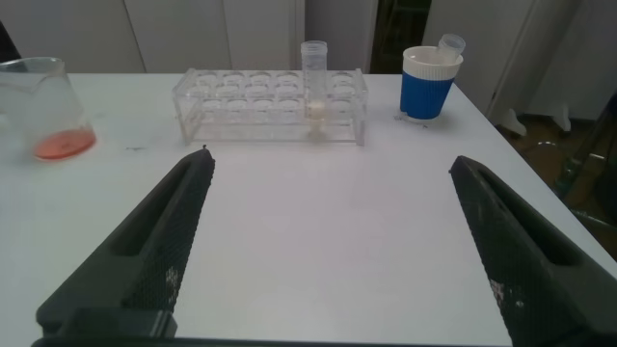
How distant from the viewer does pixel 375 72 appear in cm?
240.4

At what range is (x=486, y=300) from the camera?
9.76 inches

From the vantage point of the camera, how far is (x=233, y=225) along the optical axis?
308 mm

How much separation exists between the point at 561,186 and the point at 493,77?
0.66 meters

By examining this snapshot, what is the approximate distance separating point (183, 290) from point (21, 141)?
1.198 ft

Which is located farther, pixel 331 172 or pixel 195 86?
pixel 195 86

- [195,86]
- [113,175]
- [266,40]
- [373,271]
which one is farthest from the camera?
[266,40]

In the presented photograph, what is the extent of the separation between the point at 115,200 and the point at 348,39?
3.542 feet

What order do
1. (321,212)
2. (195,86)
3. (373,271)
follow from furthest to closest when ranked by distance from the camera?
(195,86) > (321,212) > (373,271)

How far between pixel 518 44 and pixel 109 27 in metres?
1.71

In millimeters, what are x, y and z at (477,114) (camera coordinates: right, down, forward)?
(264, -97, 478)

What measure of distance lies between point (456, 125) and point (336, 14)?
34.77 inches

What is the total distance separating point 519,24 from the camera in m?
1.30

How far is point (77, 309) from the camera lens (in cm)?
6.2

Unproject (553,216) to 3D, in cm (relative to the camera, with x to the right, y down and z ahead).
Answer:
(25.2, 4.0, 31.5)

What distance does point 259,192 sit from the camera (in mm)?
344

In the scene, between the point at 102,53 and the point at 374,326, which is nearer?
the point at 374,326

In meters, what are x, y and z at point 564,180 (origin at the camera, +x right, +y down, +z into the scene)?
(0.852, 0.012, 1.022)

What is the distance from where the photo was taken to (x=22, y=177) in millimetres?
364

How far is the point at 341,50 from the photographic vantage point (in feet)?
4.02

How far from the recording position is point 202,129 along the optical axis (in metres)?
0.43

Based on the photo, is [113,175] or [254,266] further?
[113,175]

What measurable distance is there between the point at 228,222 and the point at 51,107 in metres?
0.25
